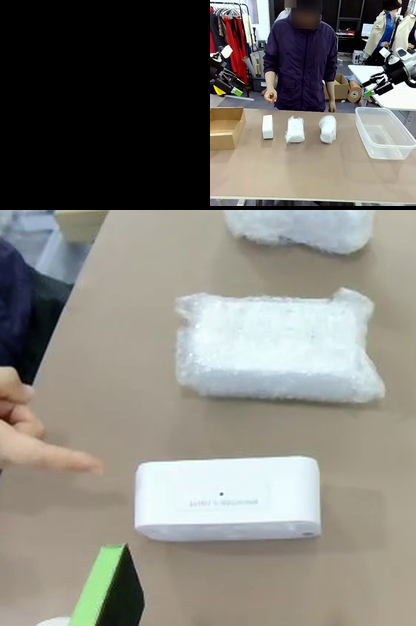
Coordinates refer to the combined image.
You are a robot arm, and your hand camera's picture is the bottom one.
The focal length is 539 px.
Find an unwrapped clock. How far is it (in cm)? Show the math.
Location: (230, 501)
Endpoints: (133, 503), (321, 496)
Span in pixels = √((321 − 133)² + (503 − 496)²) = 188 px
Actual span ≈ 13.4 cm
Depth = focal length × actual span ÷ span in pixels = 539 × 13.4 ÷ 188 = 38.4 cm
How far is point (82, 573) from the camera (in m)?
0.42
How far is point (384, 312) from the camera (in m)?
0.51
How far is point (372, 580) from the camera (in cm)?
40.2
